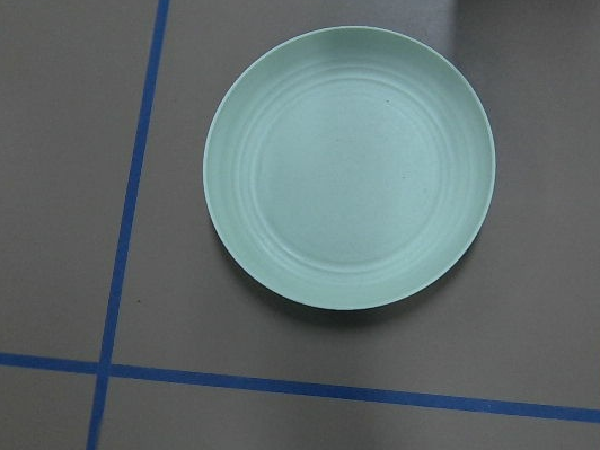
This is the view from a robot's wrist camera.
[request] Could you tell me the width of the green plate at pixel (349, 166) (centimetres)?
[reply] 23.9 cm
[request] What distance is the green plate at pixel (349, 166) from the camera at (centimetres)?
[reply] 43.7 cm
